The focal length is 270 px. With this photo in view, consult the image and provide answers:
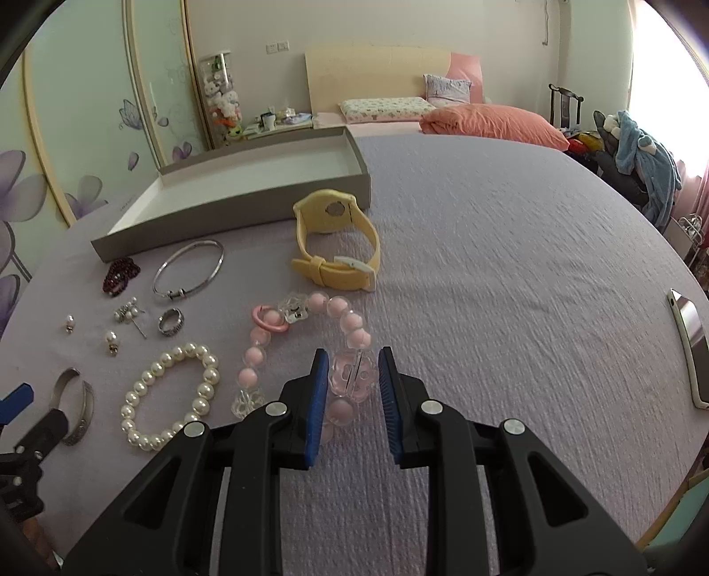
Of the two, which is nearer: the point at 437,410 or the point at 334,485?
the point at 437,410

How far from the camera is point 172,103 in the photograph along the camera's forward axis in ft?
3.848

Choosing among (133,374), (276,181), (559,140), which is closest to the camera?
(133,374)

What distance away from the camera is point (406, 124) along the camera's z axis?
1.522 meters

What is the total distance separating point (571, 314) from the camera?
5.72 inches

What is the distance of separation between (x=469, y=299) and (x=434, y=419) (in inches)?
4.42

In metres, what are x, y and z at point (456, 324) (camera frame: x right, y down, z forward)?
(0.060, 0.022, 0.151)

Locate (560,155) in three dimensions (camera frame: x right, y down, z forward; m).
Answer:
(0.438, -0.279, 0.402)

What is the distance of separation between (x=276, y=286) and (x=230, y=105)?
2.088 m

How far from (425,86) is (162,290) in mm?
2363

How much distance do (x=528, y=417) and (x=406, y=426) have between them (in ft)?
0.286

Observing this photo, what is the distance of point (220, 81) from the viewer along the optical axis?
1.365 meters

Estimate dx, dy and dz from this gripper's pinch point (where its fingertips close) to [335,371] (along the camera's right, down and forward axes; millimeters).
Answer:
(-10, 3, -4)

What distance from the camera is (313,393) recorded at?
8.3cm

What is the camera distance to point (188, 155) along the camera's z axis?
1.482 meters

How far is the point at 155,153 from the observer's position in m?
1.096

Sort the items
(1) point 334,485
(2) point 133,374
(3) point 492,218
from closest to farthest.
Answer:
1. (1) point 334,485
2. (2) point 133,374
3. (3) point 492,218

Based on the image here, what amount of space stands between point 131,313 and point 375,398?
0.198 meters

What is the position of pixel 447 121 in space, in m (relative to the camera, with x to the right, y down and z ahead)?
(0.444, -0.785, 1.063)

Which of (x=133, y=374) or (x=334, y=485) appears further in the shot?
(x=133, y=374)

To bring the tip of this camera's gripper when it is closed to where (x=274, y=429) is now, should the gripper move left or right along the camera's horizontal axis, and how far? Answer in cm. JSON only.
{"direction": "left", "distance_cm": 2.3}

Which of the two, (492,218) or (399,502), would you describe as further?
(492,218)

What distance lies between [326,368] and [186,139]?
2.049m

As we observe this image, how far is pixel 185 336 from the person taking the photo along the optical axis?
15.4 centimetres

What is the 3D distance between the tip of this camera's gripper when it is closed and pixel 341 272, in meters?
0.056

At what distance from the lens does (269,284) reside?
0.182 meters

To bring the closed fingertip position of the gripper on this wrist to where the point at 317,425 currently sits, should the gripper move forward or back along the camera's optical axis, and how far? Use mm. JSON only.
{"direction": "back", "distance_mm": 54}
